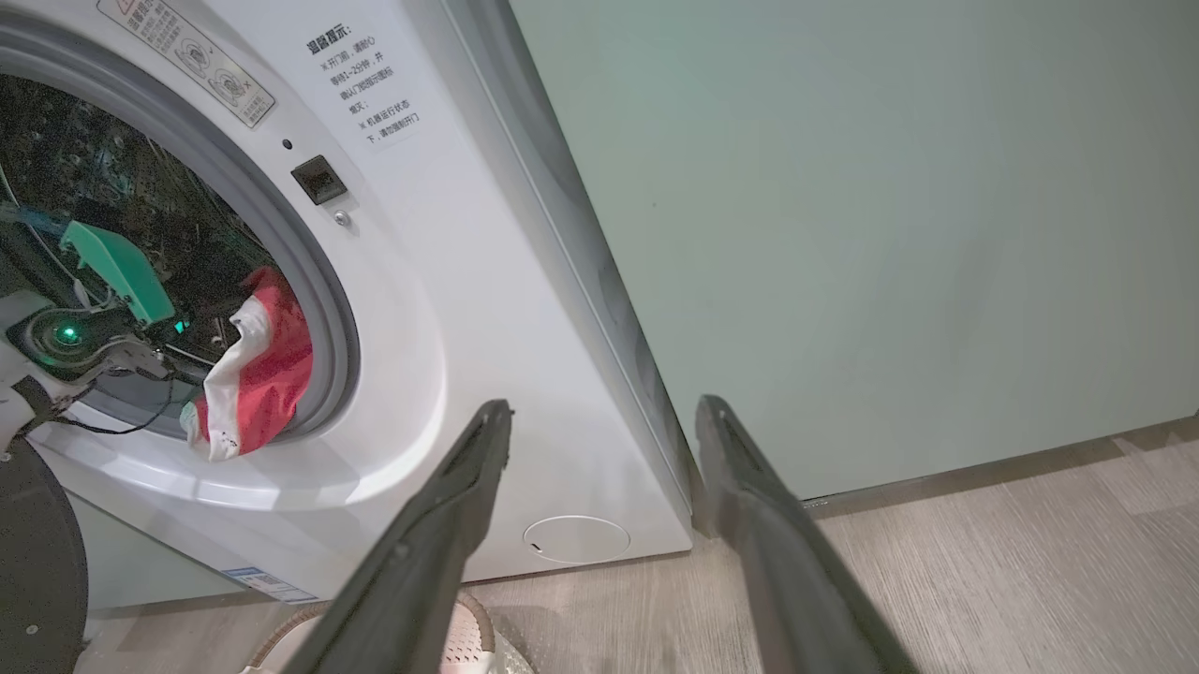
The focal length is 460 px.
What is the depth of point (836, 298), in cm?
28.3
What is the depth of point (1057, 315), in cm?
29.0
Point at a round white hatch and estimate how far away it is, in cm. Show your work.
Position in the image: (576, 537)
Edges: (523, 540), (630, 540)
Apparent span = 630 - 523 = 107 px
Real span ≈ 11.4 cm
Depth = focal length · real span / apparent span = 460 · 11.4 / 107 = 49.0 cm
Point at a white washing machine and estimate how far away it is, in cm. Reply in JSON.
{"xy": [450, 329], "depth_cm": 29.7}
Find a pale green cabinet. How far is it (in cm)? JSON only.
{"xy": [890, 235], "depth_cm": 25.5}
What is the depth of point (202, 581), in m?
0.614
